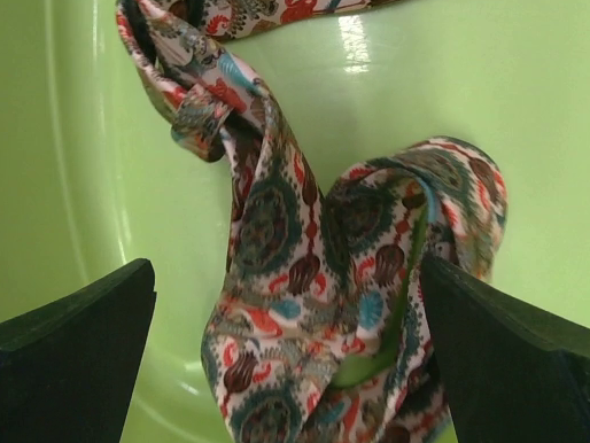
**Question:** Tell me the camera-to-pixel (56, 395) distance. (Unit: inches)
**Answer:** Approximately 3.6 in.

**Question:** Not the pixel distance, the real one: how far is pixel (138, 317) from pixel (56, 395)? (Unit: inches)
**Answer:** approx 1.7 in

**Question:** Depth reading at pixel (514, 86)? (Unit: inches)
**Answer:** Its depth is about 6.8 in.

